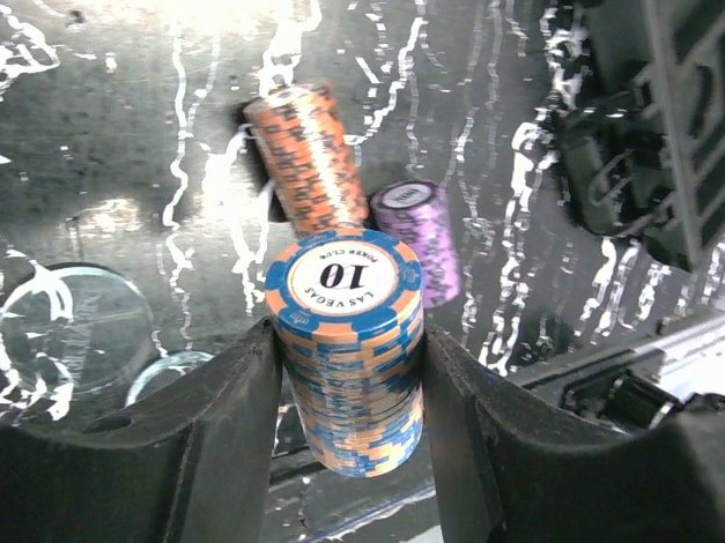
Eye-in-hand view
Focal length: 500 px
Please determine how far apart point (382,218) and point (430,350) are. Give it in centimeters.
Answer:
Around 15.8 cm.
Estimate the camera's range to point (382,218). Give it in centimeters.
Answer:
It's 27.8 cm away.
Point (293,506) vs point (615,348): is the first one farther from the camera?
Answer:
No.
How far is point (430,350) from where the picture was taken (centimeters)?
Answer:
Roughly 12.8 cm from the viewpoint.
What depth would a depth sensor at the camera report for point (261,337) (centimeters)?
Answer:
It's 12.6 cm away.
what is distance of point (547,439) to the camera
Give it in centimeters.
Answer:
Roughly 6.6 cm from the viewpoint.
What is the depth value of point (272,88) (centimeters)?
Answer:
It's 24.0 cm away.
